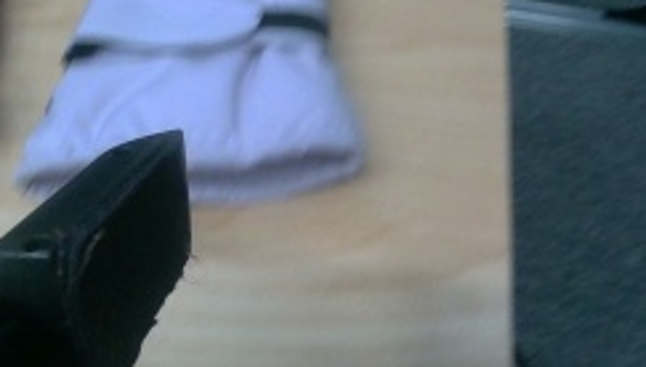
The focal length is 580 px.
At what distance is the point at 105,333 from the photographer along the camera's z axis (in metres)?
0.07

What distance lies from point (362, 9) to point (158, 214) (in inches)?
8.54

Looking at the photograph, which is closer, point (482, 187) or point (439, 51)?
point (482, 187)

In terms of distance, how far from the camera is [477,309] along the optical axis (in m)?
0.19

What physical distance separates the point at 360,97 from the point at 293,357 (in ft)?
0.37

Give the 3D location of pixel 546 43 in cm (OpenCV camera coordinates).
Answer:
(47.6, -29.7, 117.8)

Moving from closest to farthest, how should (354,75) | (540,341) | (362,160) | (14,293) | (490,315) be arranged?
(14,293) → (490,315) → (362,160) → (354,75) → (540,341)

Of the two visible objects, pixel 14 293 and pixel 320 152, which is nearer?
pixel 14 293

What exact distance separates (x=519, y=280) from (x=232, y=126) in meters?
0.77

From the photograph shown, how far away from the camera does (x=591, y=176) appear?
97.7 centimetres

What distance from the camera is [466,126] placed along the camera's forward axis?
9.10 inches

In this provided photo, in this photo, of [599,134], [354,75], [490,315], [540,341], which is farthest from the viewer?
[599,134]

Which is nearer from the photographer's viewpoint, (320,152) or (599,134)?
(320,152)

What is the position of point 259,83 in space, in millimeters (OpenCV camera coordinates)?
(-22, -36, 206)

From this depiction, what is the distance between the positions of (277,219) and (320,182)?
20 mm

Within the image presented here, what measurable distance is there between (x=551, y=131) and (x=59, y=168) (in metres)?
0.99

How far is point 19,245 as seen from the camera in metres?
0.06

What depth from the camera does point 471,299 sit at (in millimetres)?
188

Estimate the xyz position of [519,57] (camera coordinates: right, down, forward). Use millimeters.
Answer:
(408, -262, 1153)

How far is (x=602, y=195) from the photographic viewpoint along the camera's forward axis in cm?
95.5

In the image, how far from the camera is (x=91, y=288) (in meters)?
0.07

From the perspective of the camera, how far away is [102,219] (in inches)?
2.79

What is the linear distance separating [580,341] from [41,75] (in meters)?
0.79
